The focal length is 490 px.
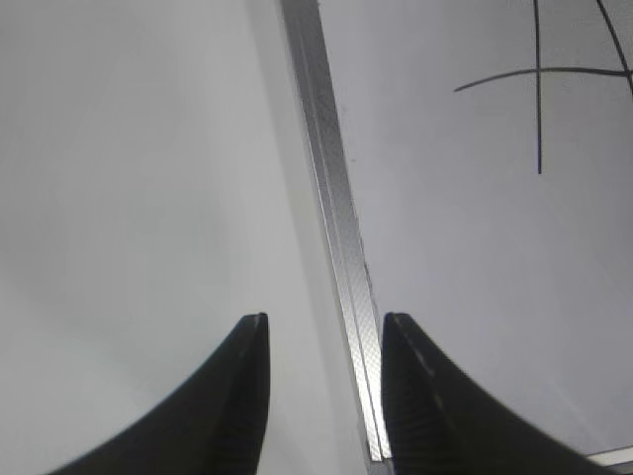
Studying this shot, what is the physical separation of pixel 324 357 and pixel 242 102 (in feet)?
0.500

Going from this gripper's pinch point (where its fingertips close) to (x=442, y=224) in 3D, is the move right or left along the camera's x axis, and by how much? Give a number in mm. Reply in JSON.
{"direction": "right", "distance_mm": 66}

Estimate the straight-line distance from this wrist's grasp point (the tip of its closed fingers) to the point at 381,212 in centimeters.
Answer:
15.3

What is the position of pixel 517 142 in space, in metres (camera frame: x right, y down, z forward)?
(0.106, -0.041, 0.258)

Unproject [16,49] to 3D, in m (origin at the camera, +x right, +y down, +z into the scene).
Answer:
(-0.147, -0.084, 0.240)

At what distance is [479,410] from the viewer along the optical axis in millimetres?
77

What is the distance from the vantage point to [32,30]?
23.9 cm

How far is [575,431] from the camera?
0.302 meters

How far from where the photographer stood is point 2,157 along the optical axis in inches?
9.94

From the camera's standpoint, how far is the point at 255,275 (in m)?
0.274

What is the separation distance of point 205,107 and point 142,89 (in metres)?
0.032

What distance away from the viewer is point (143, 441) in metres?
0.068

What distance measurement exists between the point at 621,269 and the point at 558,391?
8.1 centimetres

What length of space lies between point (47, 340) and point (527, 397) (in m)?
0.282

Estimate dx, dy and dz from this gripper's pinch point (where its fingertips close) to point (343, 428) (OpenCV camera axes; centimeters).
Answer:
(1.4, 9.2, 18.0)

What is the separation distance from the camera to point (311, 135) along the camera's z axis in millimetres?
254

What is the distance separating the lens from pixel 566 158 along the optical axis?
0.261 m

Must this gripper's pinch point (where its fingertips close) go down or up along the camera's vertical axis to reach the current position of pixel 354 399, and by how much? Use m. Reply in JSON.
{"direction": "down", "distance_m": 0.072}

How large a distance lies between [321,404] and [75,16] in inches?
9.77

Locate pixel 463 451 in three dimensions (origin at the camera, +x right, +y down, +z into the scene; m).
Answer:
(0.020, 0.031, 0.065)

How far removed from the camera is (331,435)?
30.0 centimetres

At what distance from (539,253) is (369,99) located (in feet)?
0.423
